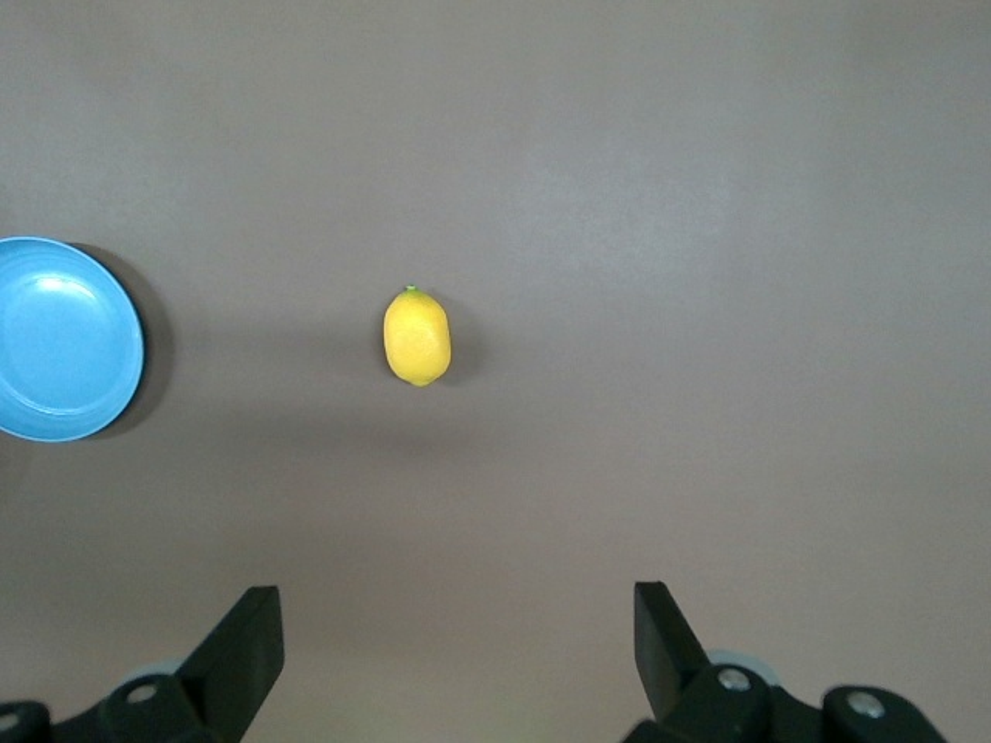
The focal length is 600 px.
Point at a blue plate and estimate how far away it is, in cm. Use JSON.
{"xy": [70, 328], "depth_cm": 58.8}
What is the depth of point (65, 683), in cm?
66.0
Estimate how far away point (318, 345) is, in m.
0.591
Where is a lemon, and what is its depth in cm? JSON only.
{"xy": [418, 336], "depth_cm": 53.9}
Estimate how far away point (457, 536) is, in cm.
61.8
